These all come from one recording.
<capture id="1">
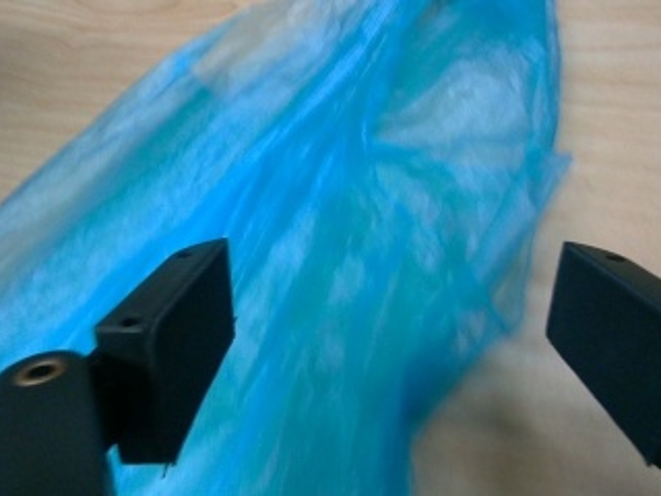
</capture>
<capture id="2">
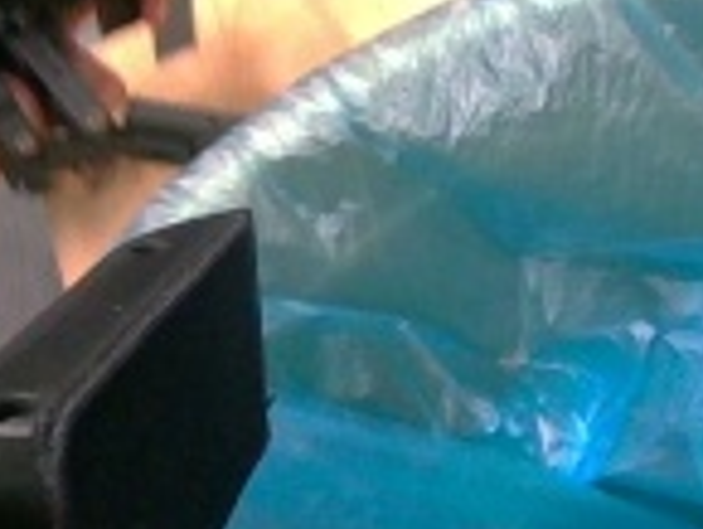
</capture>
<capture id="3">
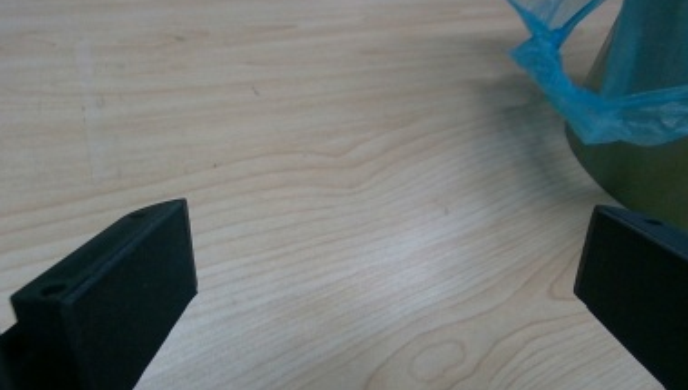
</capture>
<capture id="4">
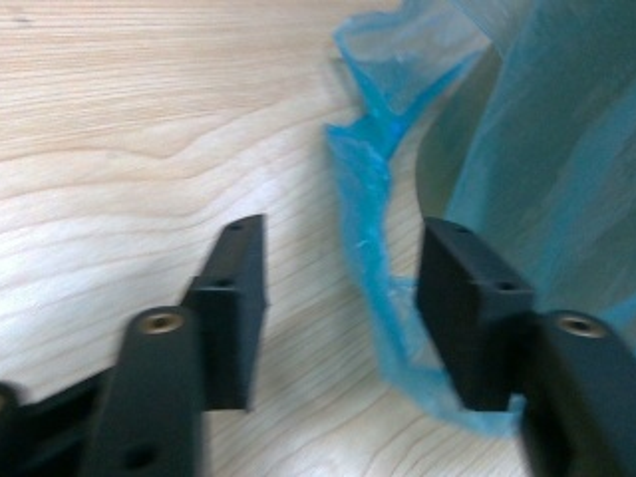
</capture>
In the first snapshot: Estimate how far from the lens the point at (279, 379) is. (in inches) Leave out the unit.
5.4
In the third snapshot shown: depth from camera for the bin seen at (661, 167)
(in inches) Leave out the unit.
8.0
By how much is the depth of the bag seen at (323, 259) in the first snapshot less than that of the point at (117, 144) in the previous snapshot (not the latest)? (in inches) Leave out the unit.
2.1
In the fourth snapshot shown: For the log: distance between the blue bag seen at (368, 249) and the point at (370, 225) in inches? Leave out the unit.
0.4
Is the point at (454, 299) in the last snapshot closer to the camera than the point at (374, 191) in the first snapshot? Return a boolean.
true
